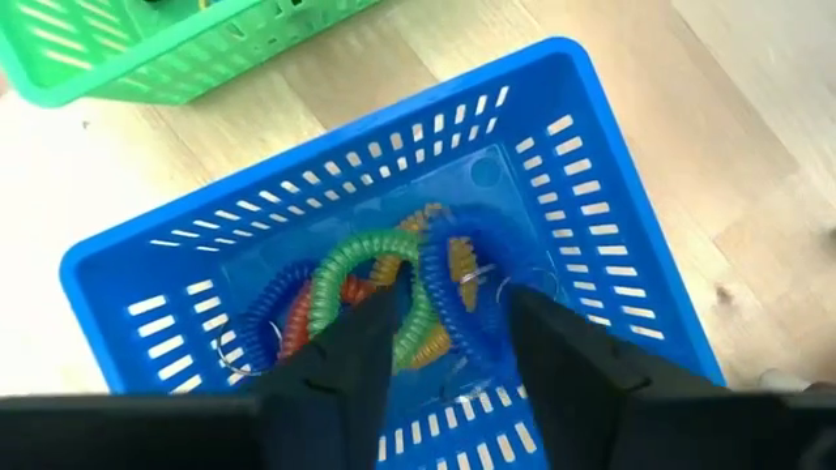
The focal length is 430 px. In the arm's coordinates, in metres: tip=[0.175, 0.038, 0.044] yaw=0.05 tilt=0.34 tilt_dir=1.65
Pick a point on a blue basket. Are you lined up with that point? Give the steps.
Blue basket: pixel (503, 141)
Where the gripper would land: (449, 288)
Gap right in the picture ≈ 0.024 m
Gap up in the picture ≈ 0.054 m
Picture right, in the arm's axes = (cos(yaw), sin(yaw)) = (cos(0.05), sin(0.05)) = (0.999, 0.050)
Picture up, in the arm's axes = (-sin(yaw), cos(yaw)) = (-0.050, 0.999)
Move = gap right × picture right + gap up × picture up = 0.024 × (0.999, 0.050) + 0.054 × (-0.050, 0.999) = (0.021, 0.055) m
New position = tip + move = (0.175, 0.038) + (0.021, 0.055) = (0.196, 0.093) m
Distance to move = √(0.021² + 0.055²) = 0.059 m
Lined up (within 0.02 m)? 0.059 ≥ 0.02, so no
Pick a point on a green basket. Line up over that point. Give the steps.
Green basket: pixel (140, 51)
Where the gripper would land: (449, 288)
Gap right in the picture ≈ -0.085 m
Gap up in the picture ≈ 0.067 m
Picture right, in the arm's axes = (cos(yaw), sin(yaw)) = (cos(0.05), sin(0.05)) = (0.999, 0.050)
Picture up, in the arm's axes = (-sin(yaw), cos(yaw)) = (-0.050, 0.999)
Move = gap right × picture right + gap up × picture up = -0.085 × (0.999, 0.050) + 0.067 × (-0.050, 0.999) = (-0.088, 0.063) m
New position = tip + move = (0.175, 0.038) + (-0.088, 0.063) = (0.087, 0.101) m
Distance to move = √((-0.088)² + 0.063²) = 0.108 m
Already lined up (within 0.02 m)? 0.108 ≥ 0.02, so no
